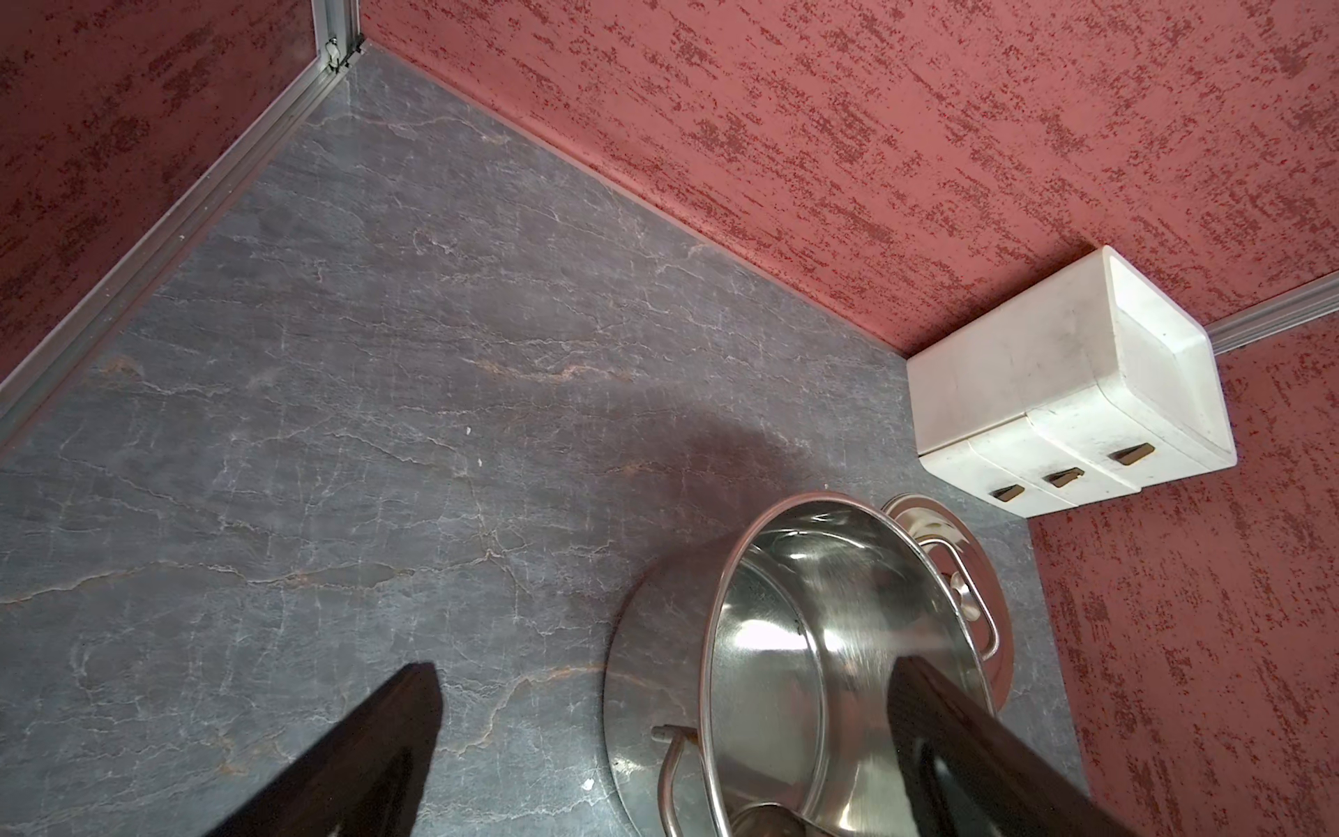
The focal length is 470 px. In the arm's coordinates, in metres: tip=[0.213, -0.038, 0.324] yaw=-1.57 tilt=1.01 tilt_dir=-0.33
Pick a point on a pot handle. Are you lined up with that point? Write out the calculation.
Pot handle: pixel (671, 734)
Where the gripper would land if it went straight down: (464, 671)
Error right in the picture ≈ 0.100 m
Error up in the picture ≈ -0.030 m
Picture right, in the arm's axes = (cos(yaw), sin(yaw)) = (cos(-1.57), sin(-1.57)) = (0.001, -1.000)
Picture up, in the arm's axes = (-sin(yaw), cos(yaw)) = (1.000, 0.001)
Move = error right × picture right + error up × picture up = 0.100 × (0.001, -1.000) + (-0.030) × (1.000, 0.001) = (-0.030, -0.100) m
New position = tip + move = (0.213, -0.038) + (-0.030, -0.100) = (0.183, -0.138) m
Length of the move = √((-0.030)² + (-0.100)²) = 0.104 m
Lined up (within 0.02 m)? 0.104 ≥ 0.02, so no
